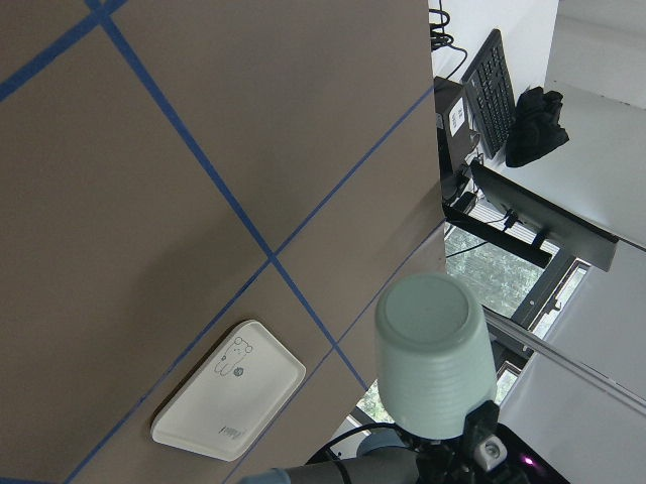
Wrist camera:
In terms of distance to the camera, between the surface at [332, 118] and the surface at [571, 371] the larger belongs to the surface at [571, 371].
Relative to the camera, the surface at [73, 413] sits at a depth of 22 in.
Between the surface at [633, 118] and the surface at [284, 124], the object deeper in the scene is the surface at [633, 118].
The picture puts the surface at [9, 416] at a depth of 19 in.
The surface at [127, 339] is at a depth of 22 in.
The actual distance between the surface at [127, 339] and the surface at [571, 371] is close to 44 in.
